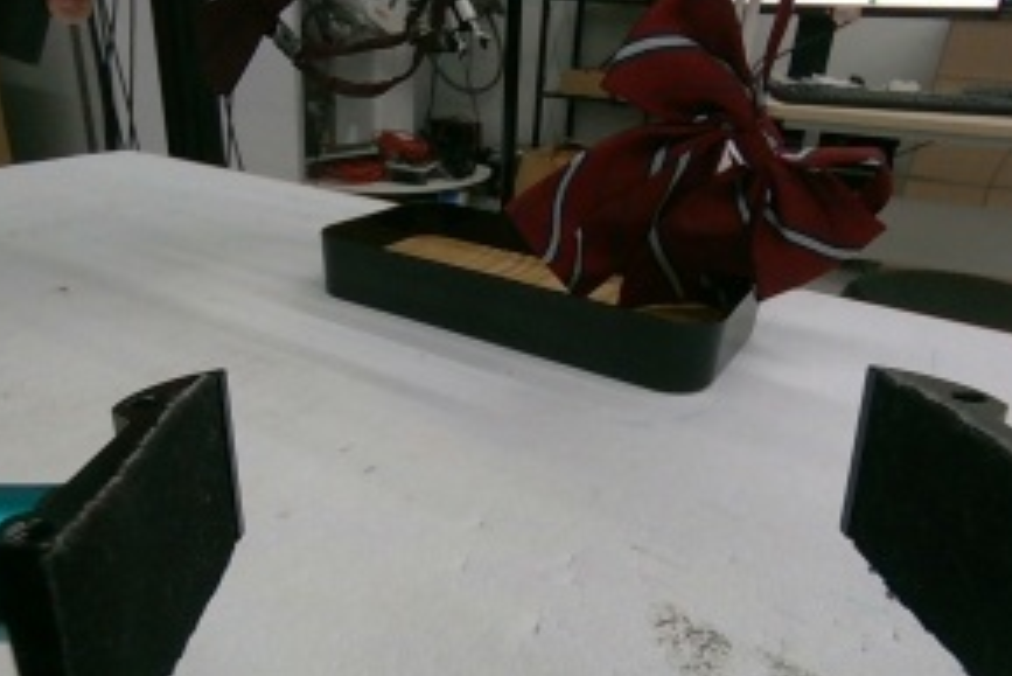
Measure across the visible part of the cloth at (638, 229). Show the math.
Actual size ~ 9.5 cm
Edges: (569, 290), (764, 120)
Size in the image = sqrt((764 - 569)**2 + (290 - 120)**2) = 259 px
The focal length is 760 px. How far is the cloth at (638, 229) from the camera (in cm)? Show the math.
Depth = focal length * actual size / size in the image = 760 * 9.5 / 259 = 27.9 cm
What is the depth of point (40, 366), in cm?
29.5
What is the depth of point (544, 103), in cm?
306.7
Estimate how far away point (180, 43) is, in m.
1.353
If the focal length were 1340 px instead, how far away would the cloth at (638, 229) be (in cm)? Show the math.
Depth = focal length * actual size / size in the image = 1340 * 9.5 / 259 = 49.2 cm
